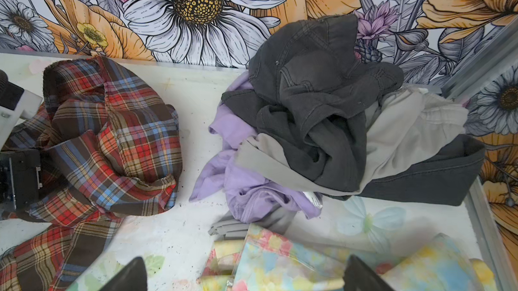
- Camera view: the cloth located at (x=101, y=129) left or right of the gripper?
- Going by the photo, left.
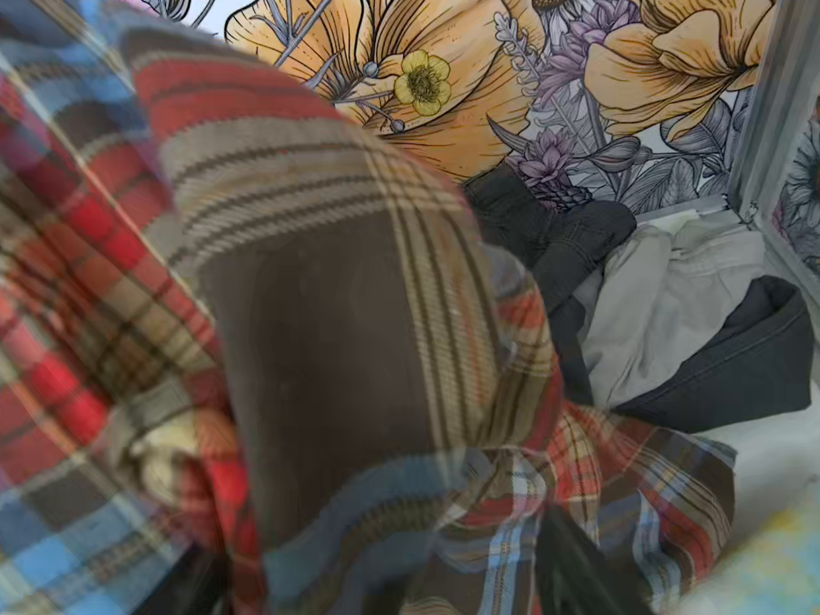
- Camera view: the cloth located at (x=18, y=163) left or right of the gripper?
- Going by the photo, left.
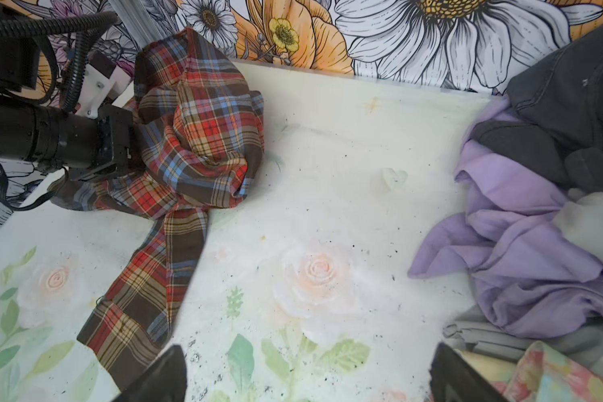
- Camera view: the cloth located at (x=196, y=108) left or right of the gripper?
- Going by the photo, left.
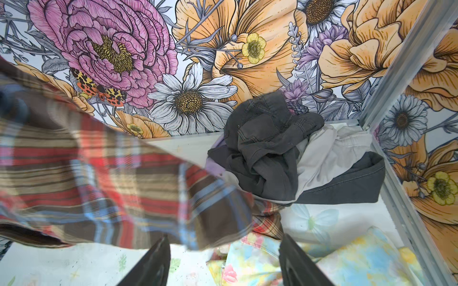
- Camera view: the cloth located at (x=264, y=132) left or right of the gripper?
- Going by the photo, right.
